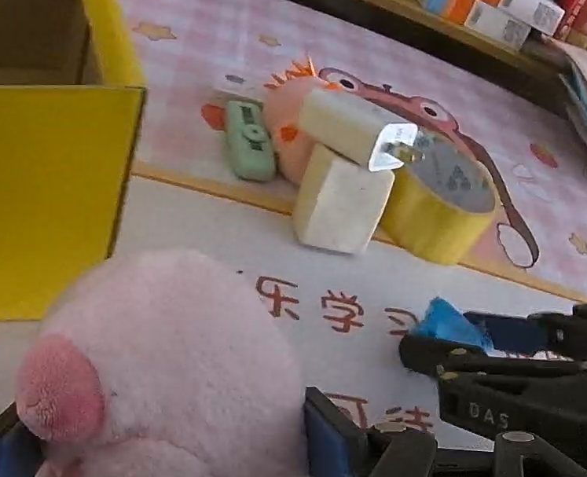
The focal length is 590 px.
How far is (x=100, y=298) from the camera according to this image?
0.118 meters

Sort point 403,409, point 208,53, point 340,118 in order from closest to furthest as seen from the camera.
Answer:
point 403,409 < point 340,118 < point 208,53

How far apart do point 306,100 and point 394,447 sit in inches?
9.78

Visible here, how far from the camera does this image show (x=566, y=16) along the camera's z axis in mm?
690

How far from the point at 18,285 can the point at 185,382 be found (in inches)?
5.02

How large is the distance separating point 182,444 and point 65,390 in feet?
0.088

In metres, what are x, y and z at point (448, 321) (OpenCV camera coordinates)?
(0.080, 0.041, 0.292)

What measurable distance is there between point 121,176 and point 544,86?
0.659 m

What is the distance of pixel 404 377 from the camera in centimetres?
28.9

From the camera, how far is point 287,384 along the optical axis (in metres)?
0.131

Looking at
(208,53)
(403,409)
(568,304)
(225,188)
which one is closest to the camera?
(403,409)

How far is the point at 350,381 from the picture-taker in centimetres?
27.4

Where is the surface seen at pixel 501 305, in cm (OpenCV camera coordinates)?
(13.7, 4.2, 36.4)

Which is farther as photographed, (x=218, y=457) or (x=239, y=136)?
(x=239, y=136)

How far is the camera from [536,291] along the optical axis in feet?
1.287

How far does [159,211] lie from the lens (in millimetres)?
305

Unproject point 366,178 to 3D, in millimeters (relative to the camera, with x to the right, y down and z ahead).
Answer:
(39, -31, 310)

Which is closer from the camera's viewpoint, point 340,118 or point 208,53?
point 340,118

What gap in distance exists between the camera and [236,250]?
12.08 inches

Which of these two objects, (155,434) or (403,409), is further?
(403,409)

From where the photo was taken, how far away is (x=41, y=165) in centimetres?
17.2

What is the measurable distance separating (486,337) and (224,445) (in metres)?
0.210

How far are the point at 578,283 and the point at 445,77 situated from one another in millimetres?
287
